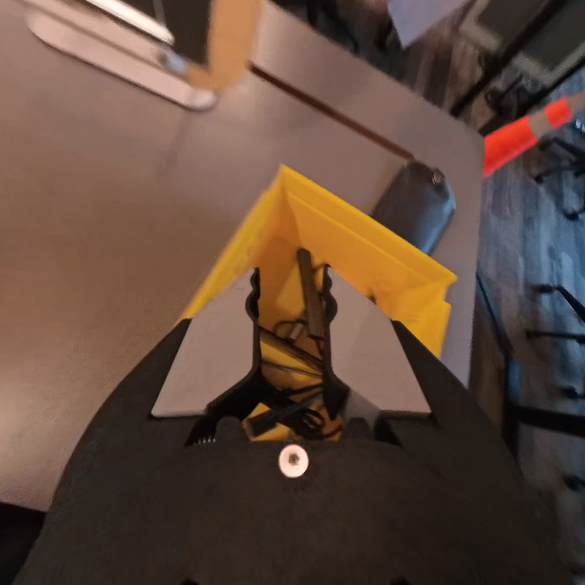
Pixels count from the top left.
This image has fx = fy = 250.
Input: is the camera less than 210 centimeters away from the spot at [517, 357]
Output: yes
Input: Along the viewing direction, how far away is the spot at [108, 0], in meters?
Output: about 0.230 meters
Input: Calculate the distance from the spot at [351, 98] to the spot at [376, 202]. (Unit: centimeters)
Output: about 20.9 centimeters
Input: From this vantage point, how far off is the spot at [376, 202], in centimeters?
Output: about 39.6 centimeters
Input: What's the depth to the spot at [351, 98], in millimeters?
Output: about 438 millimeters
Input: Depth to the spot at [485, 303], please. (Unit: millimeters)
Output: about 1413 millimeters
